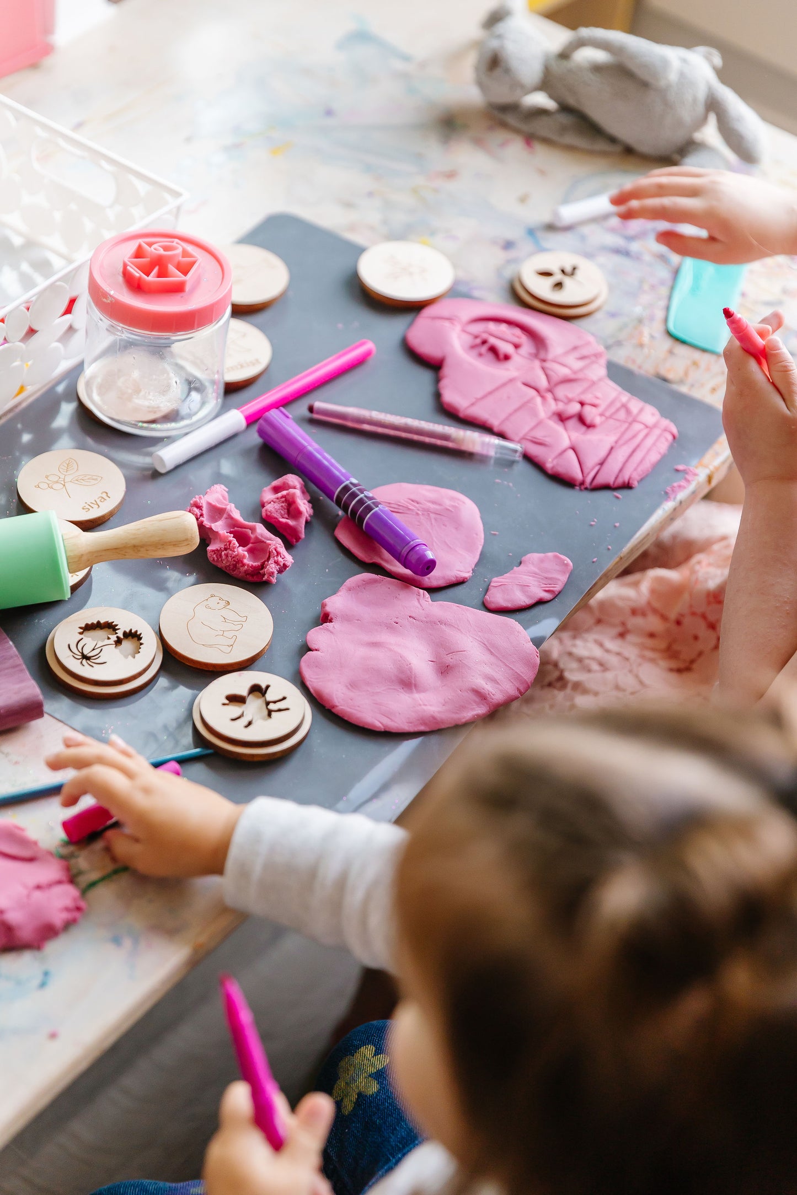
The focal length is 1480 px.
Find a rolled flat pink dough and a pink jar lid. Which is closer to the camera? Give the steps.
Rolled flat pink dough: at (541, 389), depth ≈ 87.0 cm
Pink jar lid: at (160, 281), depth ≈ 74.1 cm
Compare the depths: 74.1 < 87.0
Closer: pink jar lid
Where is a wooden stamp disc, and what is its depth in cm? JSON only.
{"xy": [252, 751], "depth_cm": 67.2}
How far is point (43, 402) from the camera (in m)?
0.793
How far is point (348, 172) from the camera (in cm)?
101.1
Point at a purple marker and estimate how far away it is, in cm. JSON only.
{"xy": [346, 491], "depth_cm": 77.3}
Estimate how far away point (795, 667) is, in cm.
77.7
